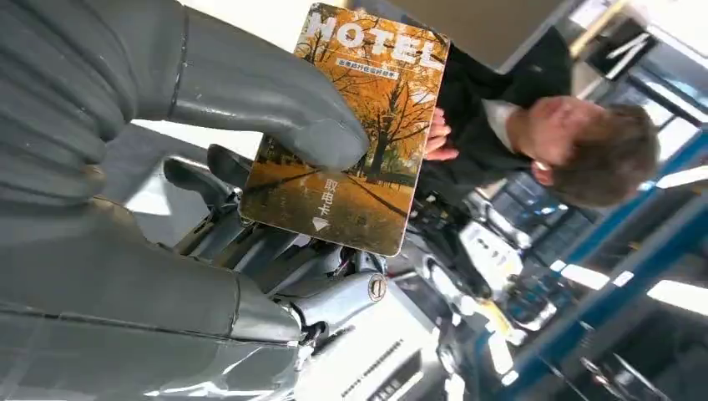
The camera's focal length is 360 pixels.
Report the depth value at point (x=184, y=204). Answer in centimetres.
148.2 centimetres.
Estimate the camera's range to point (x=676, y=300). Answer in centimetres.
It's 256.3 centimetres away.
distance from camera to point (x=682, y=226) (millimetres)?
Somewhere near 3324 millimetres.
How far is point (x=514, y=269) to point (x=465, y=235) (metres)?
My estimate is 0.311 metres.
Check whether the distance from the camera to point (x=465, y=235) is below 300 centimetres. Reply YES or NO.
YES
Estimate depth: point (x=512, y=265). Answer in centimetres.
Depth: 192.0 centimetres.
